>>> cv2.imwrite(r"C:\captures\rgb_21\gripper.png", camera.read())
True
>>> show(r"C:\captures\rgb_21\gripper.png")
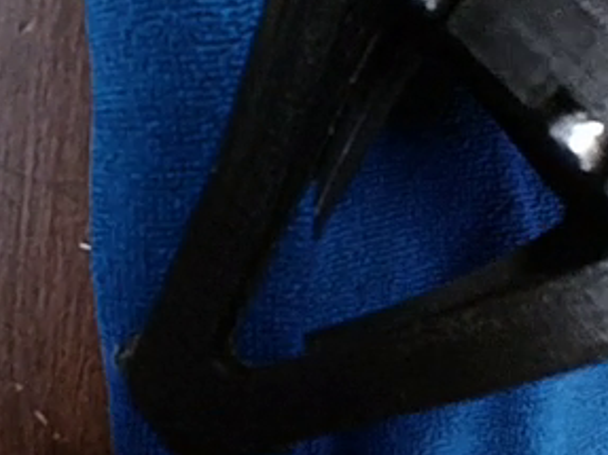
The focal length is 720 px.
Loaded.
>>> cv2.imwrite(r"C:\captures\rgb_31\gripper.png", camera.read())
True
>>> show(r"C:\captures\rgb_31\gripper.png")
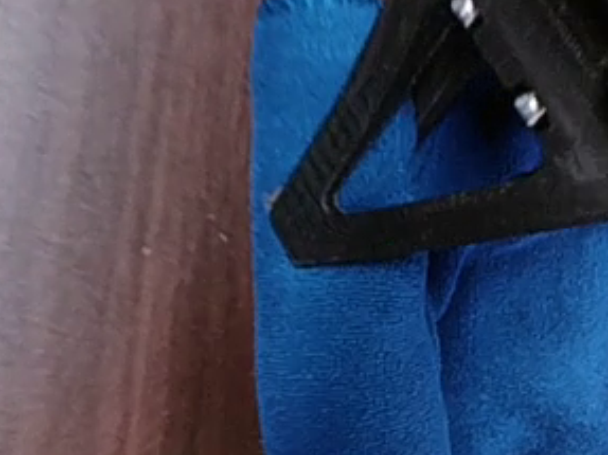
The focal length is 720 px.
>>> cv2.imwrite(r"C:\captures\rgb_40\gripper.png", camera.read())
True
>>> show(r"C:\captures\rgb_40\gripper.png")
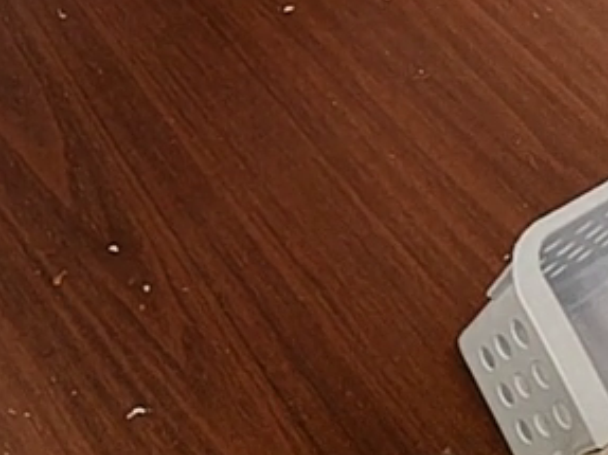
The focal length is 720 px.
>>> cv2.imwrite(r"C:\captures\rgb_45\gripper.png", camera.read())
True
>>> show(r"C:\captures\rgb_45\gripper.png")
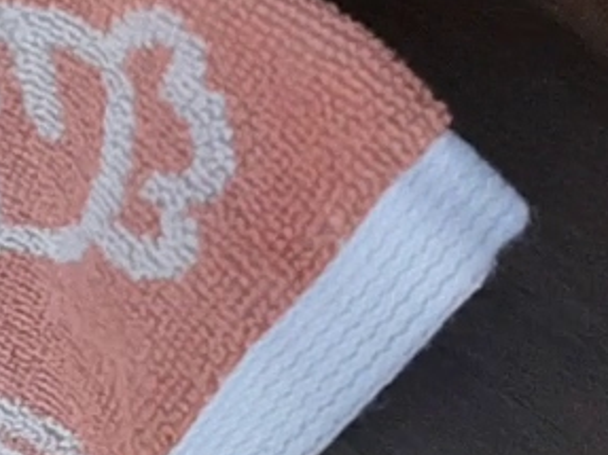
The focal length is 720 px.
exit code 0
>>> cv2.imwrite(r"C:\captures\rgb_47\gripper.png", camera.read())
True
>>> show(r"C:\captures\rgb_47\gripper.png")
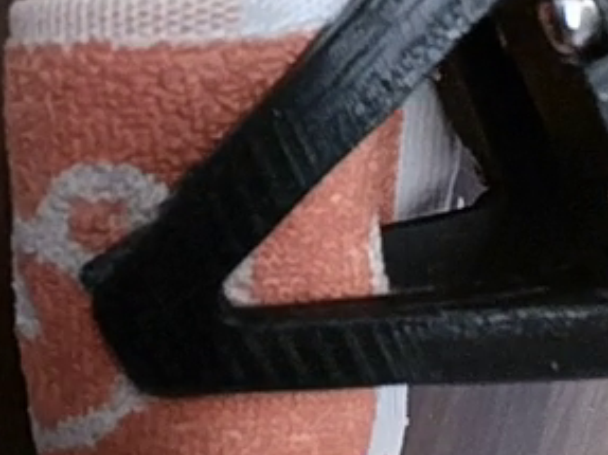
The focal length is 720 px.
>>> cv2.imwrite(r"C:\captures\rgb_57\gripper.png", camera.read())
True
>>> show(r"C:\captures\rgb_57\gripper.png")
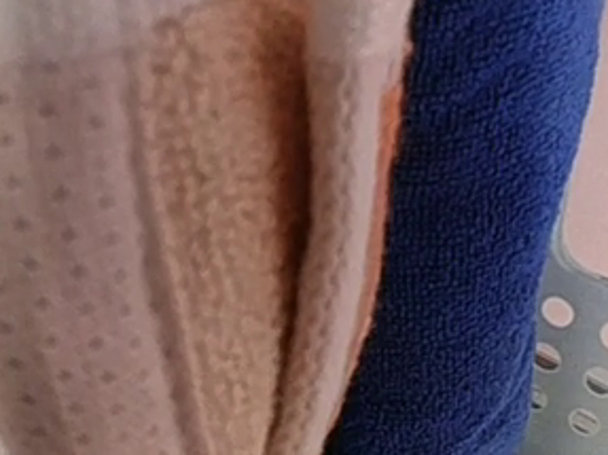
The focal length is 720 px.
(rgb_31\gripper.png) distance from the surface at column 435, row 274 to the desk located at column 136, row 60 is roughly 9 centimetres
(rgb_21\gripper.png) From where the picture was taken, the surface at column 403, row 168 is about 12 centimetres away.
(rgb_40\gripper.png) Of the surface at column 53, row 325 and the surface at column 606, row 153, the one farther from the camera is the surface at column 606, row 153.
